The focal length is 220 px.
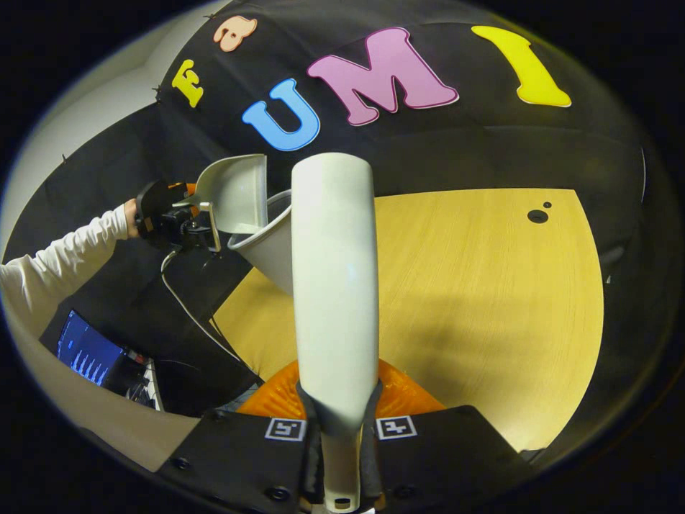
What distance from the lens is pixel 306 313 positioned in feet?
0.301

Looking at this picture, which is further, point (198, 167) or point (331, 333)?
point (198, 167)

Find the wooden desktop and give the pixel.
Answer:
(484, 300)

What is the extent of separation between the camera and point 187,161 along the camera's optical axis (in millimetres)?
660

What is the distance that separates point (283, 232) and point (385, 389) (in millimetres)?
352

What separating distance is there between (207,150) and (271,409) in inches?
39.89

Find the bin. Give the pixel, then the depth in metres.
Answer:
(268,250), 0.393 metres

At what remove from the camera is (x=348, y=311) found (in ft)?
0.291

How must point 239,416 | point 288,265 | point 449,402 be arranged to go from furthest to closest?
point 288,265 > point 449,402 > point 239,416

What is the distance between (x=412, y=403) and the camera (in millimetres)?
74

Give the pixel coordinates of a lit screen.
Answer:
(88, 355)

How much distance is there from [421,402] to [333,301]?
7.1 cm

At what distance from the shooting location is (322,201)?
0.094 metres

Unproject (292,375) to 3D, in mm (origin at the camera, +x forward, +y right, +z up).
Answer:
(102, -27, -74)

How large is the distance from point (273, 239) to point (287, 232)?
0.030m

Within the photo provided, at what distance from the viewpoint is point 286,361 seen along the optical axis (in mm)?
399

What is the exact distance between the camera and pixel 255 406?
69mm

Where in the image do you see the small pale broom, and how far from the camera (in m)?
(333, 272), 0.090 m

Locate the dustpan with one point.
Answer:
[233,193]

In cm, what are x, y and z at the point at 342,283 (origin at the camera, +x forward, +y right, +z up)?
(9.0, 0.0, -1.2)

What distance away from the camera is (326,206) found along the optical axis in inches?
3.69

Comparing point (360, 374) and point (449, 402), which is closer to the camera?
point (360, 374)
